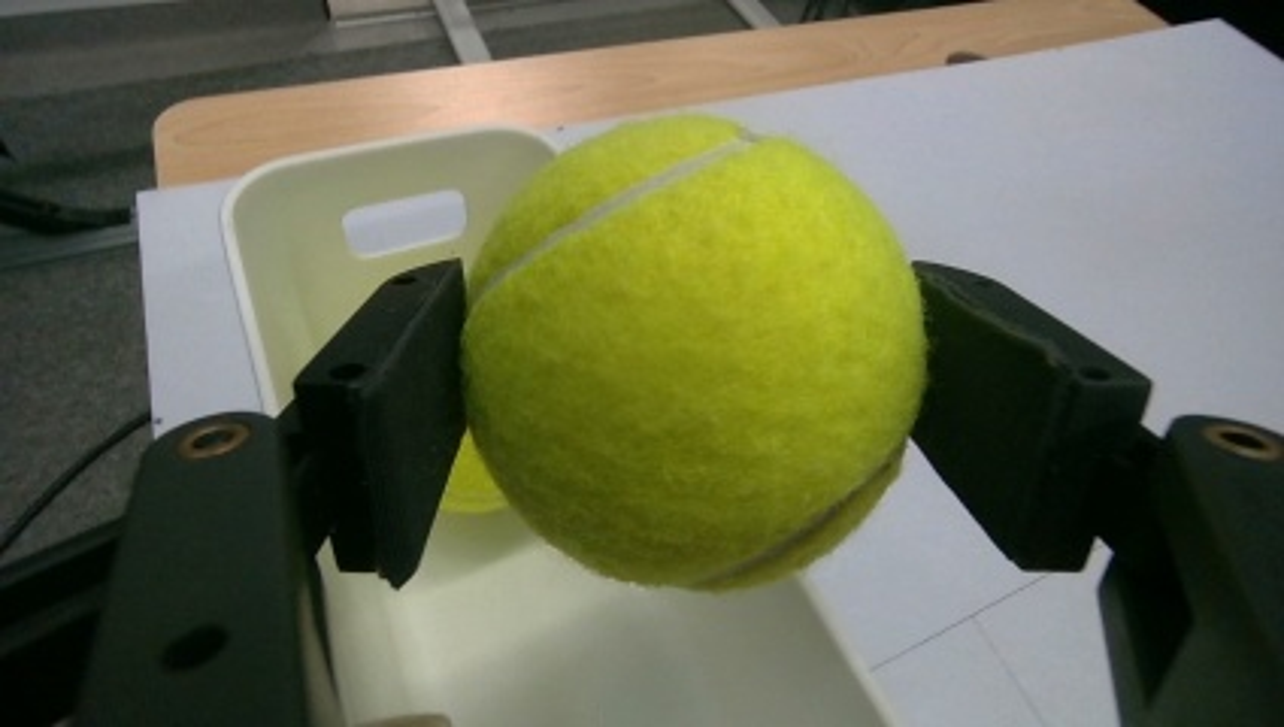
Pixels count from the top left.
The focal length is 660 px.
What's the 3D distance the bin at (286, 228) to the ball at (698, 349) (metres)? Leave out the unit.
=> 0.175
